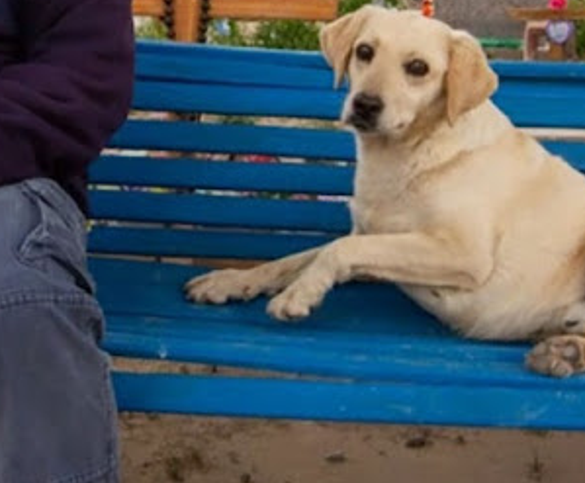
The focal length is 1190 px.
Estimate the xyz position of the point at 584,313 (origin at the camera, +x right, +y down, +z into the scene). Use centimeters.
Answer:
(71, 17, 294)

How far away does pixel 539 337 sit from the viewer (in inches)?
116

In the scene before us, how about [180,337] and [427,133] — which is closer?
[180,337]

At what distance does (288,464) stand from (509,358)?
1092mm

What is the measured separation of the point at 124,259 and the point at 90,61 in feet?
3.43

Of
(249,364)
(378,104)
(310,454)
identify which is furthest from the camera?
(310,454)

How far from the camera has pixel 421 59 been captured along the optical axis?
2.91 metres

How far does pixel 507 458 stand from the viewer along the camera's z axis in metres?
3.57

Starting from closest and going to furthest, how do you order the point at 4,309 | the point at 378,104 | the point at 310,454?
the point at 4,309 < the point at 378,104 < the point at 310,454

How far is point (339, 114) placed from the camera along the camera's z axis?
3338 millimetres

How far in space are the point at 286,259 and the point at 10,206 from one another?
1029mm

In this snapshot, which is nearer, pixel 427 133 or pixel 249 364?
pixel 249 364

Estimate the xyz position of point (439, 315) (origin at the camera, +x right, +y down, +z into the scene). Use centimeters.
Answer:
(36, 18, 292)

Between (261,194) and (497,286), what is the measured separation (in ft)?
2.85

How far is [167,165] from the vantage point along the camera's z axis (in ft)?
10.9

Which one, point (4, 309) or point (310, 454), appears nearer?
point (4, 309)

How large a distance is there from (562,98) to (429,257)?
82 centimetres

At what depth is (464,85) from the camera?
2867 mm

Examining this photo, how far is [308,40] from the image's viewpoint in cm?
928

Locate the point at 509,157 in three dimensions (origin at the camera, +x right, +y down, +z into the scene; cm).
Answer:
(54, -21, 298)

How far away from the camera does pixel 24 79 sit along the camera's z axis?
2298 millimetres

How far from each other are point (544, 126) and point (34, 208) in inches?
66.3

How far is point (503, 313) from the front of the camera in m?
2.87
